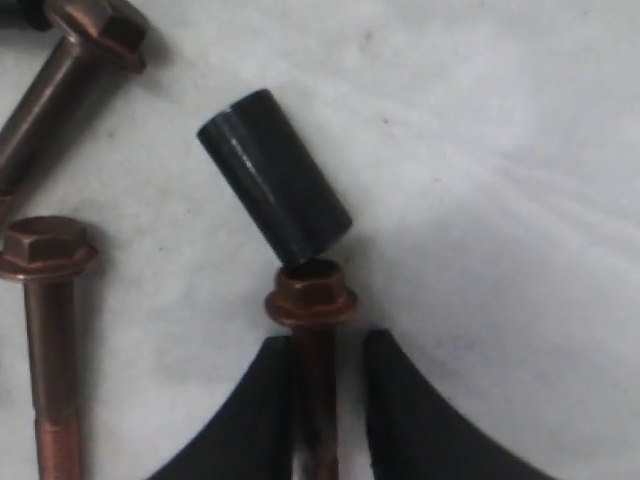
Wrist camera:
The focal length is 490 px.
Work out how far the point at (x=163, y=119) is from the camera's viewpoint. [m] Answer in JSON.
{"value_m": 0.11}
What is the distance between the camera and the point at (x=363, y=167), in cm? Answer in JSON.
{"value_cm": 11}
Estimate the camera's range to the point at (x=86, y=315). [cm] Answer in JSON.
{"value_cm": 12}
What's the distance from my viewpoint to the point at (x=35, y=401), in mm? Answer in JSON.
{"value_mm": 112}
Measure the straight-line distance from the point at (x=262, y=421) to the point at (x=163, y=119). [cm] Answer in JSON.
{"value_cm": 6}
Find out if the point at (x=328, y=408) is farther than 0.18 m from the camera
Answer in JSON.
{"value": false}
